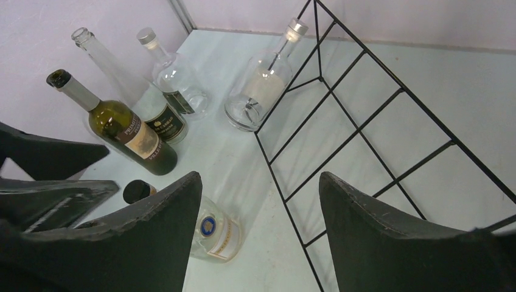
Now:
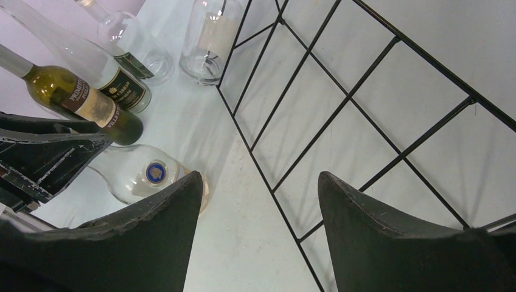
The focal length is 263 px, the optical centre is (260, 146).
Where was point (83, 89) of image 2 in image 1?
[136, 124]
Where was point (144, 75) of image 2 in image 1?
[185, 111]
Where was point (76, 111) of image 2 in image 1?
[126, 144]
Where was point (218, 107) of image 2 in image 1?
[255, 153]
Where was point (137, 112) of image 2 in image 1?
[173, 143]
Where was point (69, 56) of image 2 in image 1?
[126, 91]
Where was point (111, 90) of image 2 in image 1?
[155, 124]
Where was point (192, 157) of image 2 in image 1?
[227, 199]
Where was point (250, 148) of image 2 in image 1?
[285, 198]
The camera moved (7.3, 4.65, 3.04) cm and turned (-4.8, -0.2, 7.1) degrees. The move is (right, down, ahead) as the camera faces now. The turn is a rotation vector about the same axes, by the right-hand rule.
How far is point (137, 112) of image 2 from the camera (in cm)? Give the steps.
In image 1: (173, 143)
Lens distortion: small
With the camera's turn undone = (173, 143) rotated by (4.8, 0.2, -7.1) degrees = (173, 132)
Shift in x = 173 - 137 = 36 px
Pixels from centre = 173 - 260 = -87 px
Depth = (focal length × move right - pixels from centre × move ahead) / shift = (263 × 7.3 - (-87) × 3.04) / 36 = (1919.9 - (-264.48)) / 36 = 2184.38 / 36 = 60.7 cm
